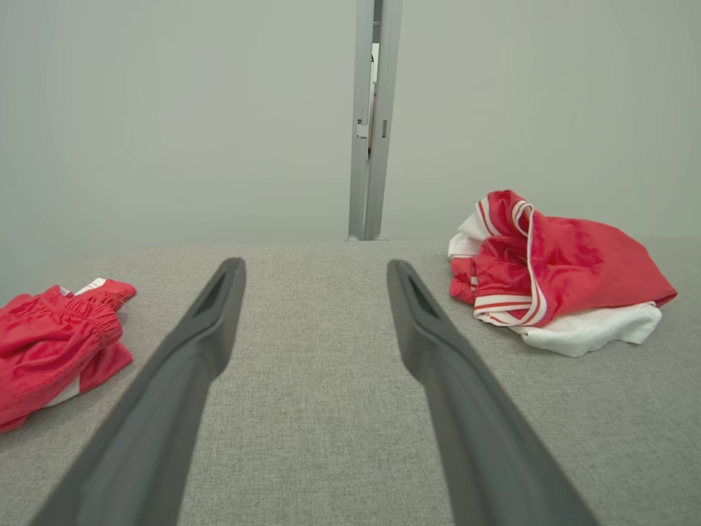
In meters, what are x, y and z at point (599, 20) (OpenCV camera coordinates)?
(0.483, -0.473, 0.715)

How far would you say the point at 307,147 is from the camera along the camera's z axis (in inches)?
29.18

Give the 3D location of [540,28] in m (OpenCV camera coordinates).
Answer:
(0.366, -0.454, 0.706)

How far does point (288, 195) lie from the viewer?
783 millimetres

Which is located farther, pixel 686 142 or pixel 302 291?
pixel 686 142

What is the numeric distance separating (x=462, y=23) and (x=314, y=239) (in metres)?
0.523

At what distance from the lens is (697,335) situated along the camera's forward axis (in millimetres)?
359

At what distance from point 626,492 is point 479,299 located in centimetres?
17.0

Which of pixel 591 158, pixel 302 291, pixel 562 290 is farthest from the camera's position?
pixel 591 158

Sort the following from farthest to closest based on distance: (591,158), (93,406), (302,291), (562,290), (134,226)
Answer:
(591,158) → (134,226) → (302,291) → (562,290) → (93,406)

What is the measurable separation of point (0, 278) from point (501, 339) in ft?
3.541

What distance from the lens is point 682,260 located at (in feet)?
1.704

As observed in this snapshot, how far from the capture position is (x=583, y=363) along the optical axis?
0.316 meters

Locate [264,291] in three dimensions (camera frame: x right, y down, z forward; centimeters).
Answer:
(-9.3, 3.1, 38.2)

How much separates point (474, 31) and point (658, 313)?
601mm

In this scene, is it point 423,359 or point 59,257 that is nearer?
point 423,359

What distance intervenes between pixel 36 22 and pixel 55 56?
6.2cm

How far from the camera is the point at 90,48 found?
1.928ft

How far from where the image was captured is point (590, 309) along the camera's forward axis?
0.341 metres

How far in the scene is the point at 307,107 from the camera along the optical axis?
70.4cm

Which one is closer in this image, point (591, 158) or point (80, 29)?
point (80, 29)

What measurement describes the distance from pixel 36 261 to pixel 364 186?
2.634 ft

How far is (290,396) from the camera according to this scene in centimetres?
26.6
